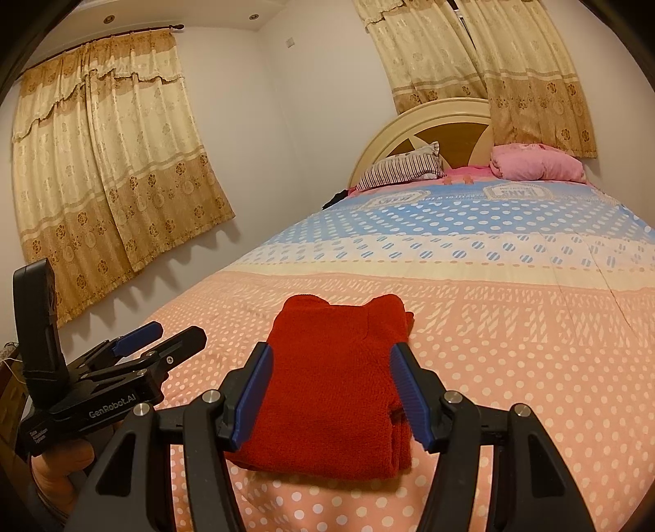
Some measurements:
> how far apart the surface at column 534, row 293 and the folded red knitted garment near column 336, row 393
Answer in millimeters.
333
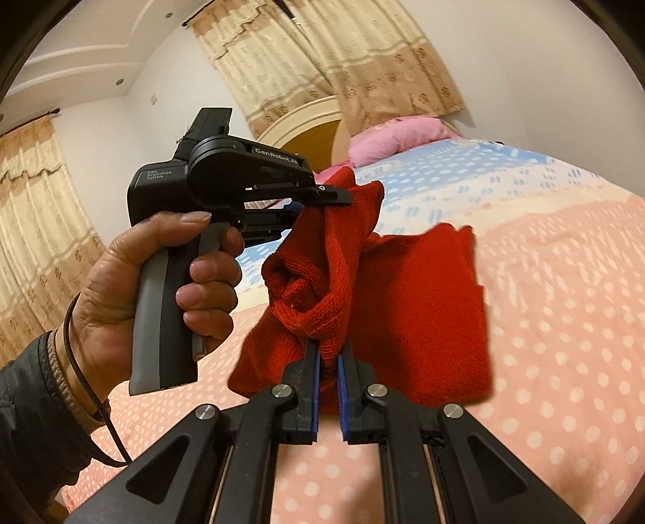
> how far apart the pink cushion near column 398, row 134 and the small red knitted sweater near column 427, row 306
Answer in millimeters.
1185
